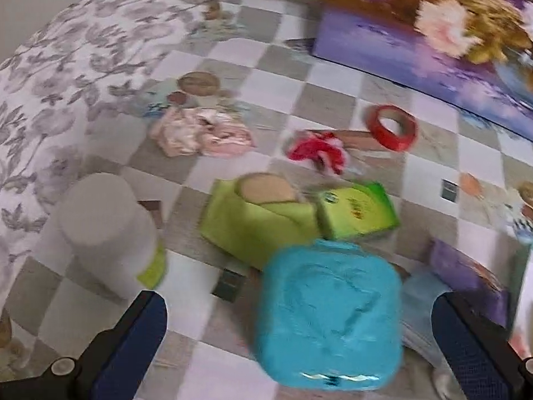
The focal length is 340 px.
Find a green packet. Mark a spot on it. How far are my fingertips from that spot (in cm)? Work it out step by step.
Where the fingertips would meet: at (296, 289), depth ≈ 13.1 cm
Green packet: at (354, 210), depth ≈ 28.6 cm
Forward = object depth − fingertip depth = 28.6 − 13.1 = 15.5 cm
Right of the fingertips ≈ 4.9 cm
Down from the fingertips ≈ -2.6 cm
Total distance = √(forward² + right² + down²) = √(15.5² + 4.9² + (-2.6)²) = 16.5 cm
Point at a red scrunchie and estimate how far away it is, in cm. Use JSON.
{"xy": [318, 148], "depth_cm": 31.9}
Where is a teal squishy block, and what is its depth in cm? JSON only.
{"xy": [326, 319], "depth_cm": 17.4}
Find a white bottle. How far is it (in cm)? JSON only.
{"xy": [108, 238], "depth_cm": 16.6}
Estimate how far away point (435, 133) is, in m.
0.382
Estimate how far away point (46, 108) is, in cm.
33.1
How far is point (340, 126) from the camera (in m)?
0.366
